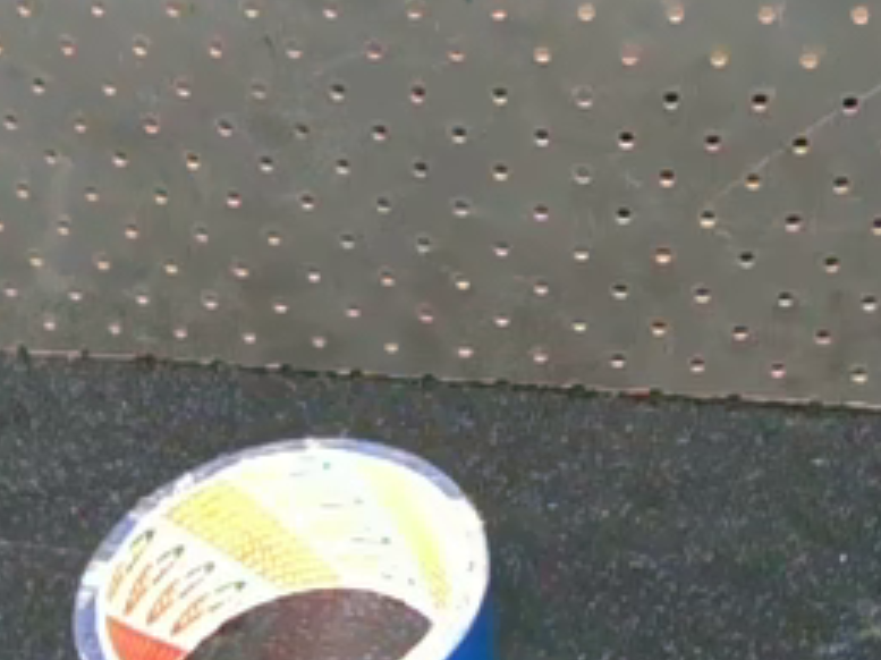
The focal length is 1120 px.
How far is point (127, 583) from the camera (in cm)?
25.7
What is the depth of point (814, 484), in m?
0.336
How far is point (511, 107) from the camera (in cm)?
34.2
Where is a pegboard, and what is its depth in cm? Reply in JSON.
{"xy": [872, 28], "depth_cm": 31.2}
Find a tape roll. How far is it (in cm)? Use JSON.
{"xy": [280, 603], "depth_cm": 30.4}
